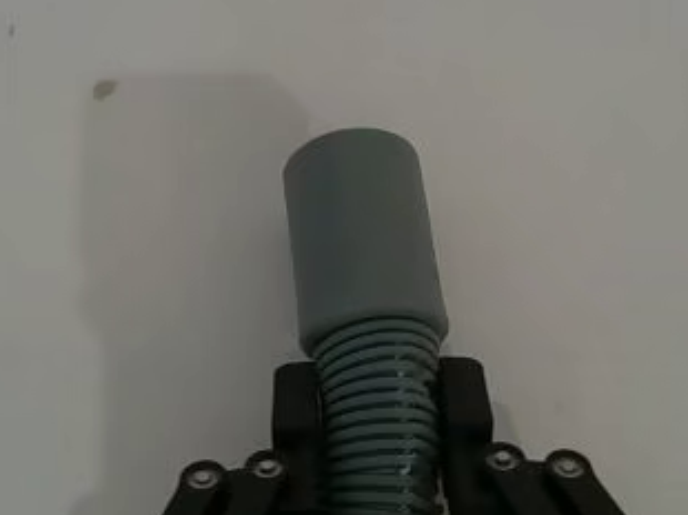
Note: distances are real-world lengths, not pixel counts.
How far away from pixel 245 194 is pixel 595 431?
0.271ft

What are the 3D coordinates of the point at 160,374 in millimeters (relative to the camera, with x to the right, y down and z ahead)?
(-34, 22, 163)

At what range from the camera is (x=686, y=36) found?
19.5 centimetres

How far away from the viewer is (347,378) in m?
0.162

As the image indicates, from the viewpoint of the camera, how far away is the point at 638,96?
0.619ft

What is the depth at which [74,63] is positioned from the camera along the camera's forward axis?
18.8 cm

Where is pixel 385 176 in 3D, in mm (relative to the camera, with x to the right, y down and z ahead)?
(8, -16, 174)

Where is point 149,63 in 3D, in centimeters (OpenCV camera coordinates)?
(-4.1, -4.1, 18.8)

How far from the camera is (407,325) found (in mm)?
164

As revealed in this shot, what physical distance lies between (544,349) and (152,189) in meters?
0.084

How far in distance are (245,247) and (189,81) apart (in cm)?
4.0

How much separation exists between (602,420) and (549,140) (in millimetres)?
59

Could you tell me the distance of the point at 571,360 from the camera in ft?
0.546

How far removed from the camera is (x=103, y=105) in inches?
7.24

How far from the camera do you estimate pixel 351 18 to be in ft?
0.635

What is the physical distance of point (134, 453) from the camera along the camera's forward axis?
158 millimetres

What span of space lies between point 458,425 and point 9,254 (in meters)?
0.093
